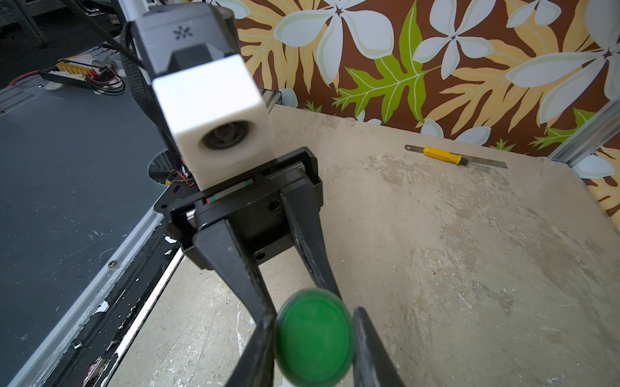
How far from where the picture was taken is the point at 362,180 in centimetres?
43.8

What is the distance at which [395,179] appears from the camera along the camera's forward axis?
446mm

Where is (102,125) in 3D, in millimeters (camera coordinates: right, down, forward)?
(-436, -134, 472)

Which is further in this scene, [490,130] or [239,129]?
[490,130]

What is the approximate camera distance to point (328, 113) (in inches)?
24.37

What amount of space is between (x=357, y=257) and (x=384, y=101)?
1.296 ft

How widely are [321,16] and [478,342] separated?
57.7 centimetres

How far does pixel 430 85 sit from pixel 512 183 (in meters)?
0.26

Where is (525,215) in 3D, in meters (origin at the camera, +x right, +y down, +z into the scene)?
(0.400, 0.038, 0.416)

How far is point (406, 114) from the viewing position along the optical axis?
1.882 ft

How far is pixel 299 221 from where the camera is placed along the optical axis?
0.13m

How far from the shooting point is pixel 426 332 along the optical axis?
285mm

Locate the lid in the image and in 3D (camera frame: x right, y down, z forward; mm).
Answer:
[315,339], at (2, 53, 87)

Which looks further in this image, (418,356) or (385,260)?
(385,260)

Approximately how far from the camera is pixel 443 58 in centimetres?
47.1

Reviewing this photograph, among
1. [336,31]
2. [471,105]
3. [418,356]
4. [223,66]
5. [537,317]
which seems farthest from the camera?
[471,105]

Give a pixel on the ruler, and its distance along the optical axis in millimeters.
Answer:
(490,163), 497 millimeters

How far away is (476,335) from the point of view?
287 mm

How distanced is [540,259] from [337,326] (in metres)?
0.46
